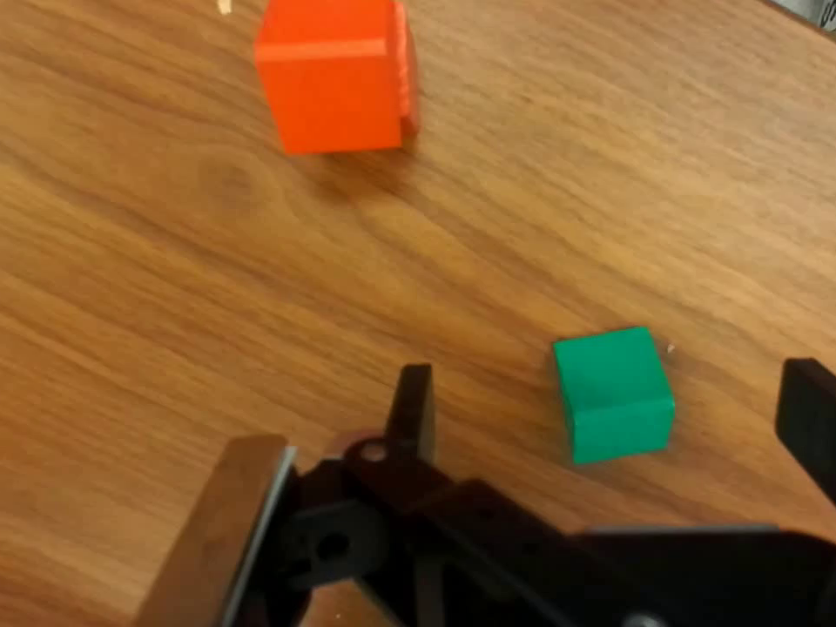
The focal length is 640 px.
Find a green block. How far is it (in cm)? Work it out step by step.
Position in the image: (615, 395)
Opposite edges: (604, 332), (627, 455)
Span in pixels = sqrt((627 - 604)^2 + (455 - 332)^2) = 125 px
Physical span: about 3.6 cm
Distance = focal length * physical span / span in pixels = 640 * 3.6 / 125 = 18.4 cm
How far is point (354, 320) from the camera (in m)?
0.191
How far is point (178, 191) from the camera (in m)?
0.184
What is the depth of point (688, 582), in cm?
8.8
